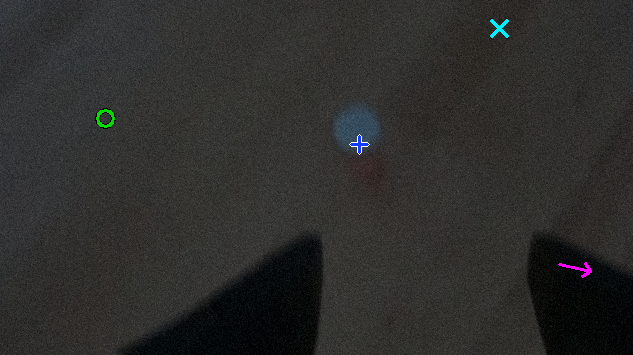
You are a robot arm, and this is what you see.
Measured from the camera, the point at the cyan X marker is 369 mm away.
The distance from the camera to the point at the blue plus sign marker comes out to 295 mm.
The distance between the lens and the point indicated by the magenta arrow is 81 mm.
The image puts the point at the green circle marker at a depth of 398 mm.
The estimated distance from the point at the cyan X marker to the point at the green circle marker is 295 mm.
